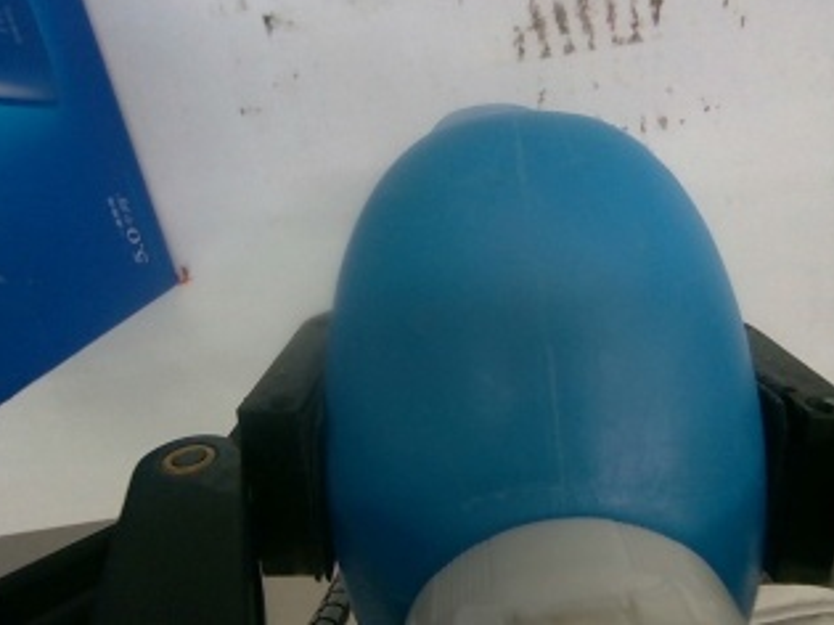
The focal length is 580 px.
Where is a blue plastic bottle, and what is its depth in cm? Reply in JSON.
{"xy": [544, 348], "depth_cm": 6.9}
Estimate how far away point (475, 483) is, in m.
0.066
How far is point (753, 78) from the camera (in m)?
0.284
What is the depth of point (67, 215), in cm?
22.4
